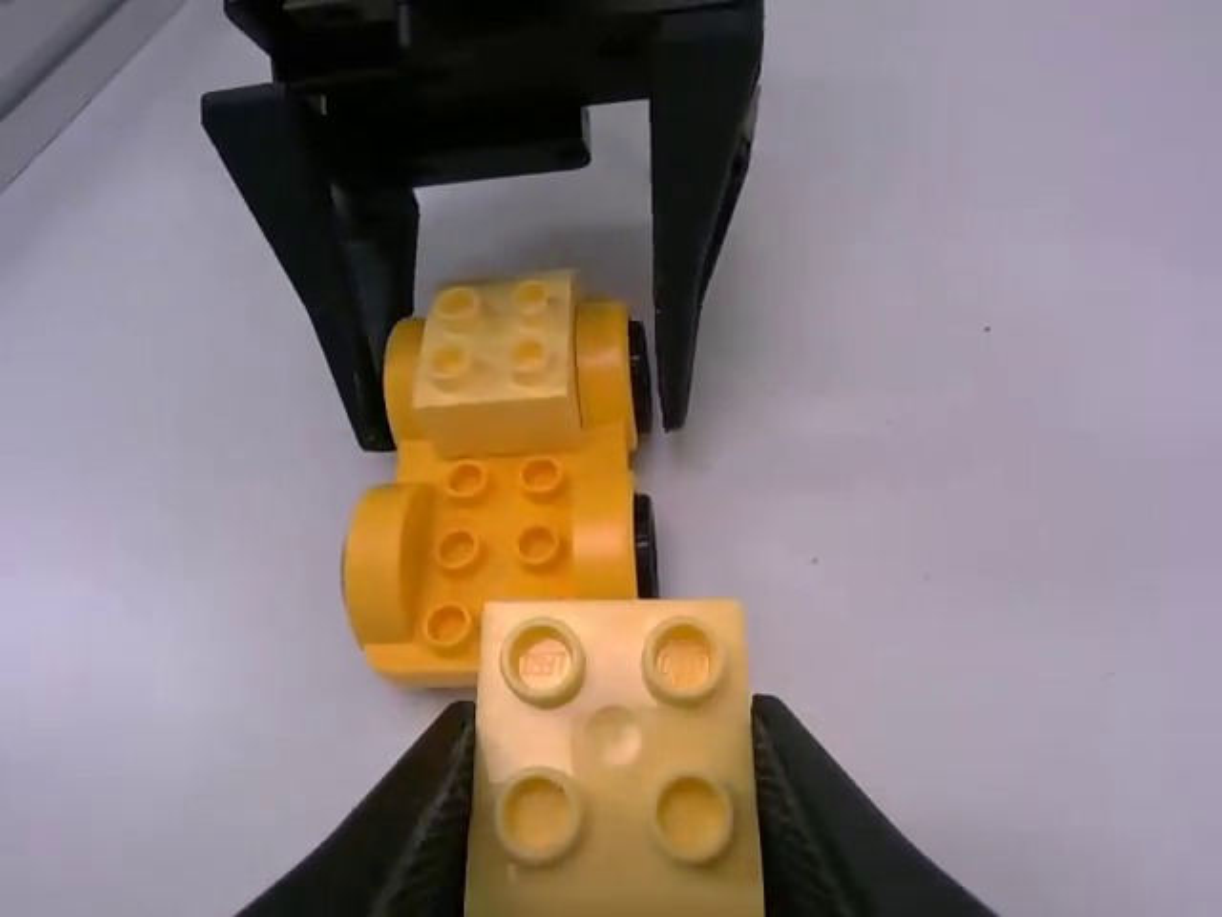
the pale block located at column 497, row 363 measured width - 31 millimeters
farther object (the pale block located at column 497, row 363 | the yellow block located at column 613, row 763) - The pale block
